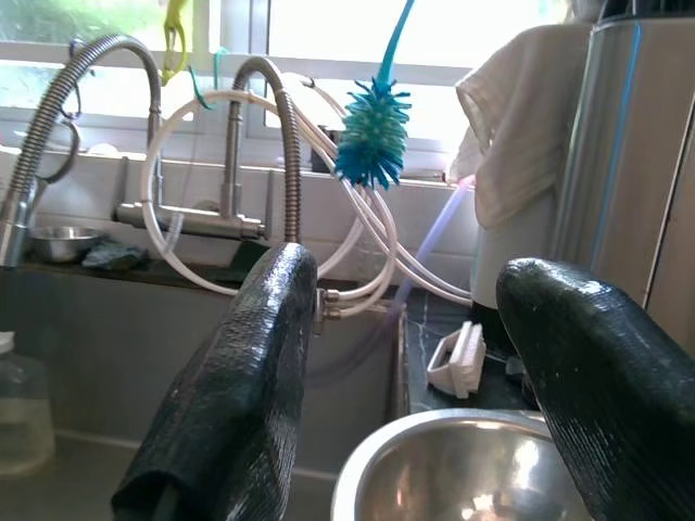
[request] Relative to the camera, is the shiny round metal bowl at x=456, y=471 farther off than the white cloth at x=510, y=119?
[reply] no
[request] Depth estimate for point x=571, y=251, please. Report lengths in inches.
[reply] 10.5 inches
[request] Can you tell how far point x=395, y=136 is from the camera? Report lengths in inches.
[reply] 13.6 inches
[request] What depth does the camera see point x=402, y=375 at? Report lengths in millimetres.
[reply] 317 millimetres
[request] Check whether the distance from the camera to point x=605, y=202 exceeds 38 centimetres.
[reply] no
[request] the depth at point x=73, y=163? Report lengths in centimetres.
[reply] 52.2 centimetres
